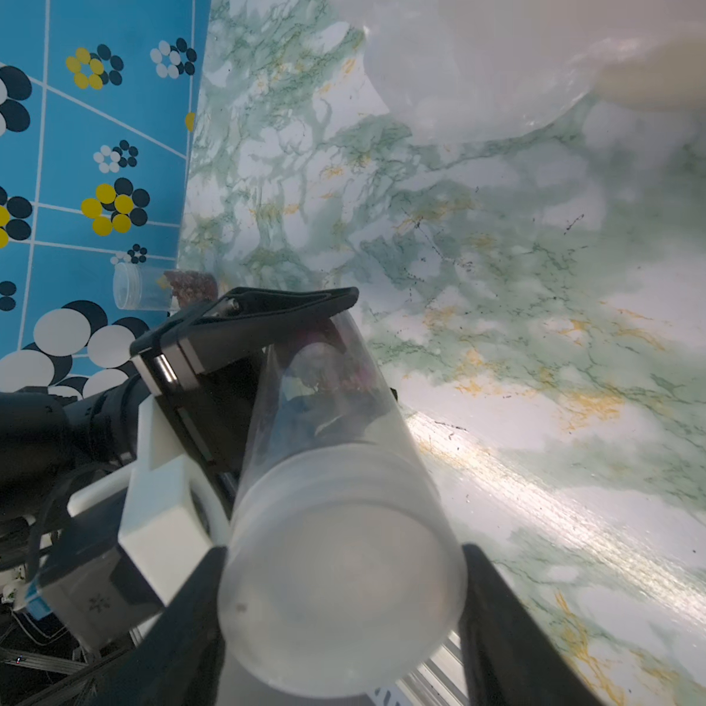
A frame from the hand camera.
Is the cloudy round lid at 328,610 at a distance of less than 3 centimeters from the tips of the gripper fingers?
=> yep
